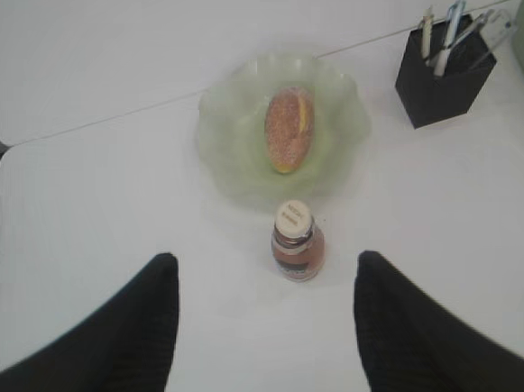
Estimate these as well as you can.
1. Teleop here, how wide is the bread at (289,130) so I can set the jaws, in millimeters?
60 millimeters wide.
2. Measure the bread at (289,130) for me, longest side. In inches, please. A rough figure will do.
It's about 4 inches long.
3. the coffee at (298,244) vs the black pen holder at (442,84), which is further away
The black pen holder lies farther out.
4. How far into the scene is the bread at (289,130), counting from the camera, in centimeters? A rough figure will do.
54 centimeters from the camera.
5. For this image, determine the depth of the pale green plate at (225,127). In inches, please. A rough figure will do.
About 23 inches.
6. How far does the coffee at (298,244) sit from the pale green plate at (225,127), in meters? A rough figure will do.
I get 0.24 meters.
